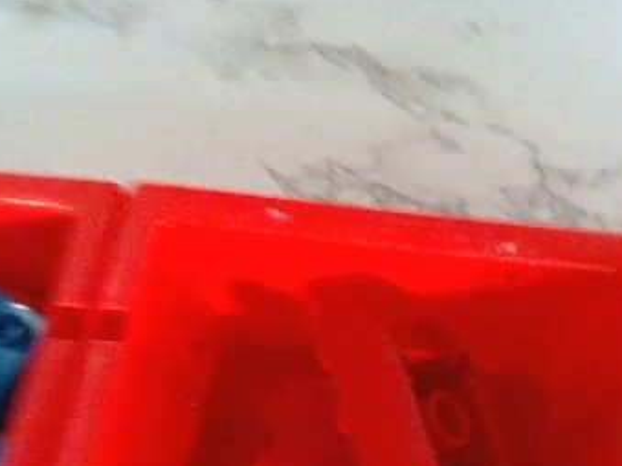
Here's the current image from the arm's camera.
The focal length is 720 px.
The camera sees the point at (353, 237) at a depth of 15.5 centimetres.
The z-distance from the camera to the containers at (371, 241) is 15.5 centimetres.
Relative to the camera, the point at (188, 114) sits at a depth of 27.3 centimetres.
Seen from the camera, the point at (516, 0) lies at a depth of 28.4 centimetres.
From the point at (188, 114) to the containers at (371, 241) it is 13.9 centimetres.
